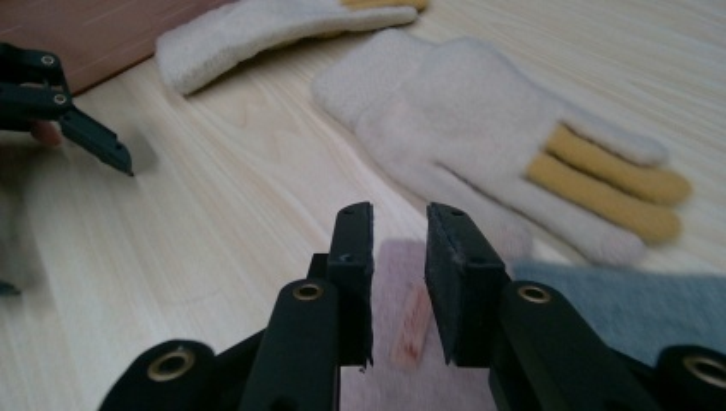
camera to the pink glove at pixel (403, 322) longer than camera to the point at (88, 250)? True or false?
false

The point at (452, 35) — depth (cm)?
~26 cm

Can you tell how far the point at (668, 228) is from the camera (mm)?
~156 mm

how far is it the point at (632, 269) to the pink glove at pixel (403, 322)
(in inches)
~4 in

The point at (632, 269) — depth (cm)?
~16 cm

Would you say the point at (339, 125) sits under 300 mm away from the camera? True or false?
true

